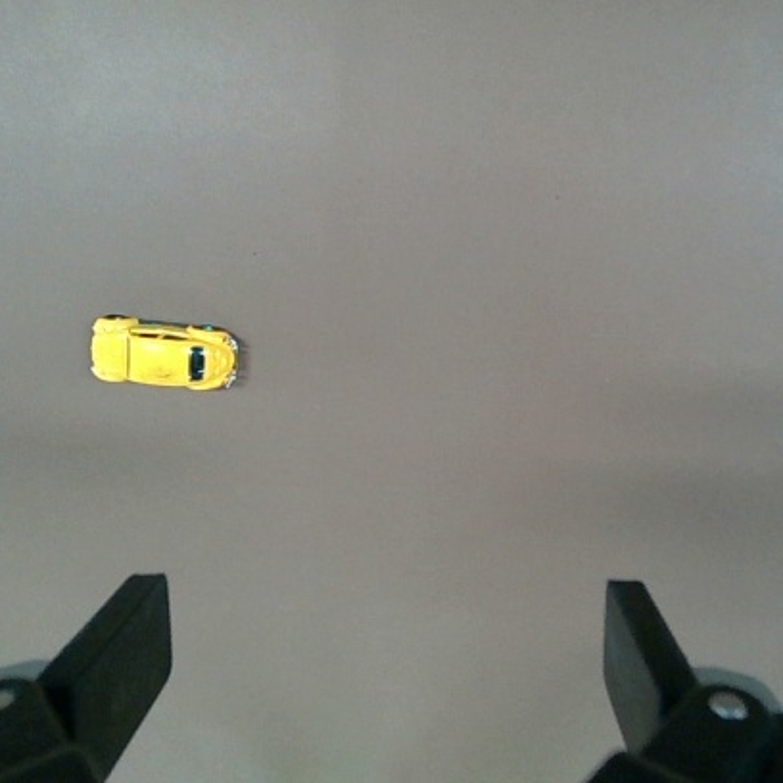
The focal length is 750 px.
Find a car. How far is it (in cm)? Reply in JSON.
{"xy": [164, 355], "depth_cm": 52.6}
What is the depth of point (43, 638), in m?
0.60
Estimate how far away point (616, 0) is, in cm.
50.7
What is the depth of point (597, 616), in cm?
58.2
